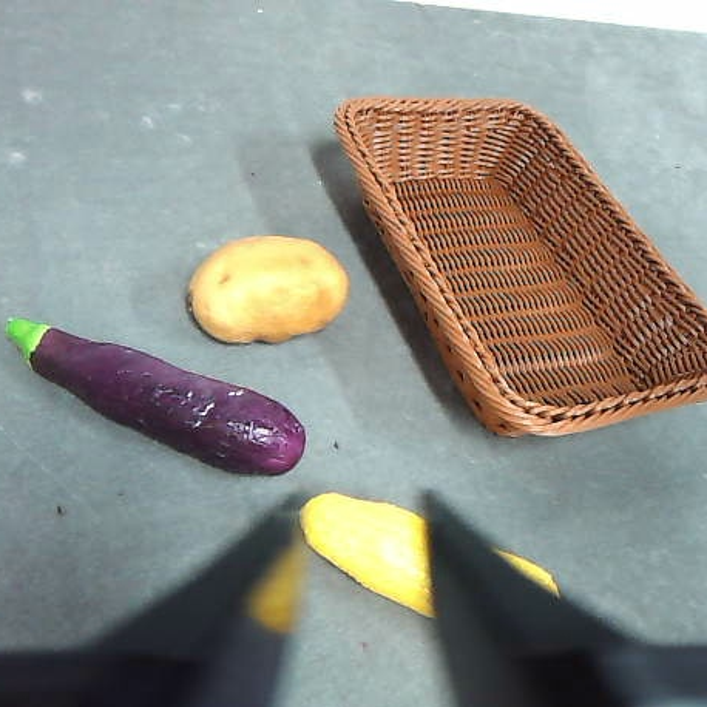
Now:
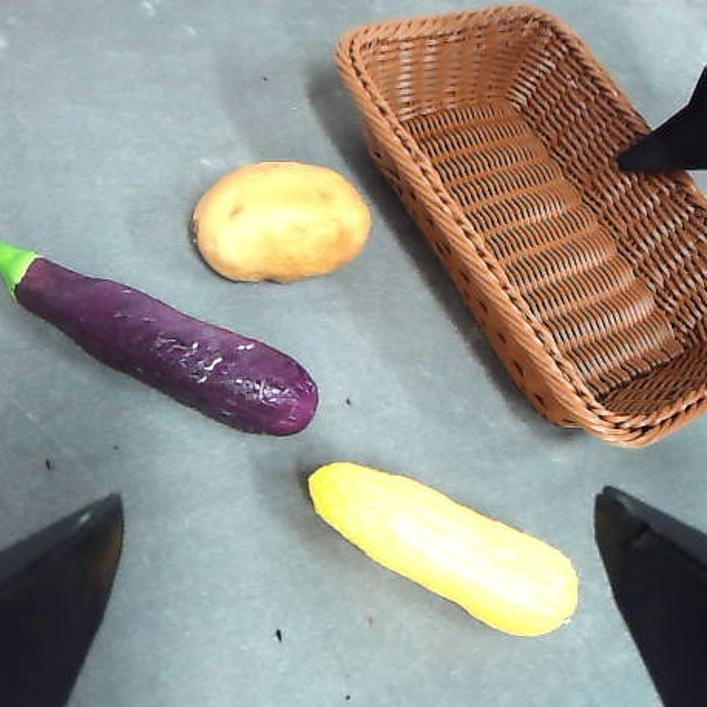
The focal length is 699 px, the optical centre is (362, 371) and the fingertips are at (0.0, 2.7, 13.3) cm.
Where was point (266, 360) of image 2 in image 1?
[255, 404]
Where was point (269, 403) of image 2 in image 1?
[259, 442]
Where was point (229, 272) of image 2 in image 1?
[222, 334]
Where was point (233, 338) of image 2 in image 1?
[224, 387]
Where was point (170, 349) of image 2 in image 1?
[168, 399]
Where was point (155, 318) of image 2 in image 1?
[153, 373]
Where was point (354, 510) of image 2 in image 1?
[341, 535]
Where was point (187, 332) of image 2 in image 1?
[183, 383]
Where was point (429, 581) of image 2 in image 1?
[417, 602]
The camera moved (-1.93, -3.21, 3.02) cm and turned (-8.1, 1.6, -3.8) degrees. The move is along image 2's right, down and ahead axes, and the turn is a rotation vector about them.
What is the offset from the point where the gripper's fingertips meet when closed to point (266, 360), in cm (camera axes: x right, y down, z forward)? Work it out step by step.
Match in image 1: (255, 404)
Lens distortion: small
Corrected for the turn = (255, 404) rotated by (8.1, -1.6, 3.8) degrees = (236, 297)
Shift in y = 297 - 360 = -63 px
Pixels from centre = 297 - 371 = -74 px
Depth = (focal length × move down - pixels from centre × move ahead) / shift = (699 × (-3.21) - (-74) × 3.02) / (-63) = (-2243.79 - (-223.48)) / (-63) = -2020.31 / (-63) = 32.1 cm
Right of the camera = (x - centre x) × depth / focal length = (266 - 362) × 32.1 / 699 = -4.4 cm
Down from the camera = (y - centre y) × depth / focal length = (360 - 371) × 32.1 / 699 = -0.5 cm
Offset = (right, down, depth) - fingertips = (-4.4, -0.5, 32.1) - (0.0, 2.7, 13.3) = (-4.4, -3.2, 18.8) cm
If I closed now, would that point be between the fingertips? no
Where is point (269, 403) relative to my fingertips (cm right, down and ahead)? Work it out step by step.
Match in image 1: (259, 442)
Lens distortion: small
Corrected for the turn = (259, 442) rotated by (8.1, -1.6, 3.8) degrees = (238, 335)
Shift in y = 335 - 403 = -68 px
Pixels from centre = 335 - 371 = -36 px
Depth = (focal length × move down - pixels from centre × move ahead) / shift = (699 × (-3.21) - (-36) × 3.02) / (-68) = (-2243.79 - (-108.72)) / (-68) = -2135.07 / (-68) = 31.4 cm
Right of the camera = (x - centre x) × depth / focal length = (269 - 362) × 31.4 / 699 = -4.2 cm
Down from the camera = (y - centre y) × depth / focal length = (403 - 371) × 31.4 / 699 = 1.4 cm
Offset = (right, down, depth) - fingertips = (-4.2, 1.4, 31.4) - (0.0, 2.7, 13.3) = (-4.2, -1.3, 18.1) cm
If I closed now, would that point be between the fingertips? no
